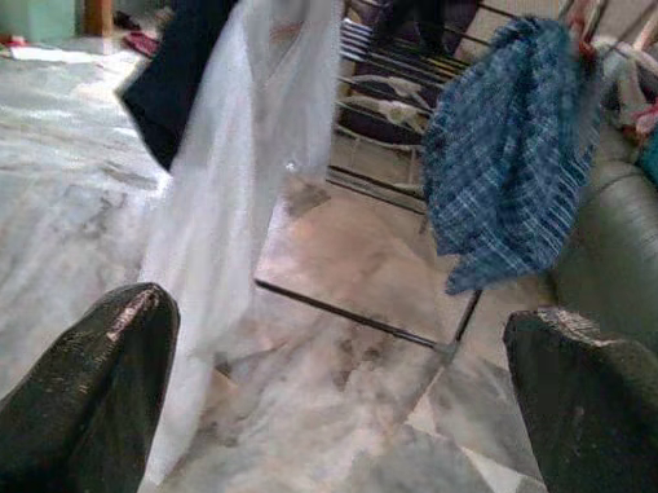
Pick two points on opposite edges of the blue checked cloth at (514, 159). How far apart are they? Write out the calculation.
True size ≈ 19.6 cm
Opposite edges: (425, 136), (586, 179)
Size in the image = √((586 - 425)² + (179 - 136)²) = 167 px
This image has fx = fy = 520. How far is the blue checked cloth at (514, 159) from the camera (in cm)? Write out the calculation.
Distance from the camera = focal length × true size / size in the image = 520 × 19.6 / 167 = 61.0 cm
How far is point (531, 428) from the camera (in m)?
0.09
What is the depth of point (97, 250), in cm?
126.0
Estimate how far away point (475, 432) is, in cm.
113.5
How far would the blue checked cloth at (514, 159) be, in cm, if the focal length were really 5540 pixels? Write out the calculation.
Distance from the camera = focal length × true size / size in the image = 5540 × 19.6 / 167 = 650.2 cm
